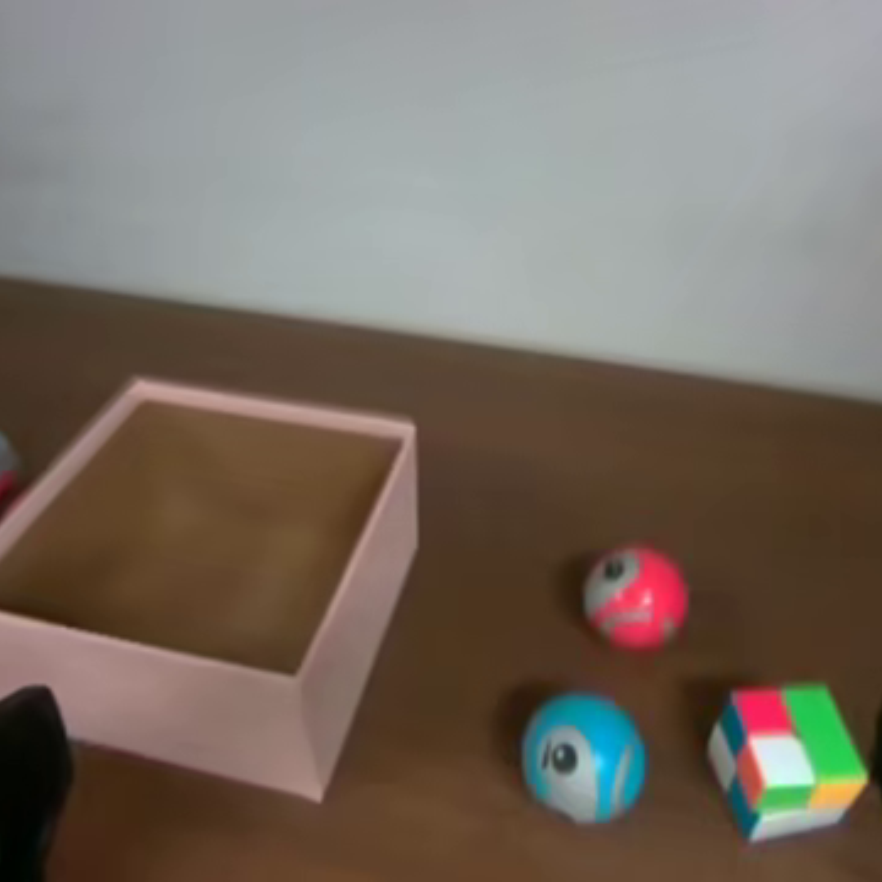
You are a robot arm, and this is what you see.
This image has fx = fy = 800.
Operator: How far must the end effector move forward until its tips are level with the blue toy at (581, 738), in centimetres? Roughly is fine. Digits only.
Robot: 21
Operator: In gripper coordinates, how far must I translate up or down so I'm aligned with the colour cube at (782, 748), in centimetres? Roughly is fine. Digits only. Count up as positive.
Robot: -22
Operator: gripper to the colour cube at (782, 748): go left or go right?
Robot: right
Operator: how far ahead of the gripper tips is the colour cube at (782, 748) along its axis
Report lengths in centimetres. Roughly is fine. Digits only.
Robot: 21
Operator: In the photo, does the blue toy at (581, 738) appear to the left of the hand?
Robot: No.
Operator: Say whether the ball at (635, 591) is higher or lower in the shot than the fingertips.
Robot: Higher.
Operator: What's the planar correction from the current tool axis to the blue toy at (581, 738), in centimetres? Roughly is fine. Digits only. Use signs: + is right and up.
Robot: [6, -21]
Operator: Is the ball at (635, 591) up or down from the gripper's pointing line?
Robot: down
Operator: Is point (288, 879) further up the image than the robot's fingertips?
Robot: No.
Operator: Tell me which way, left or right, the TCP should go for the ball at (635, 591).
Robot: right
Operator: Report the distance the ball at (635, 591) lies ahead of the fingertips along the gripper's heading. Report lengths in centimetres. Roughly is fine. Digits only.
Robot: 30
